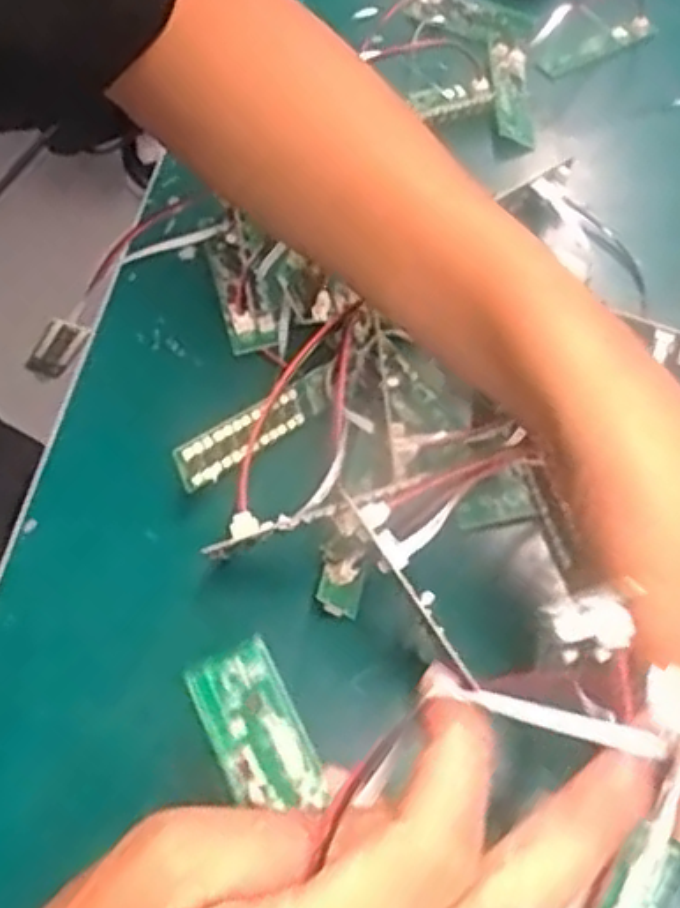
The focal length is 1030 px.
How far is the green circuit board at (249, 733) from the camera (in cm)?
26.6
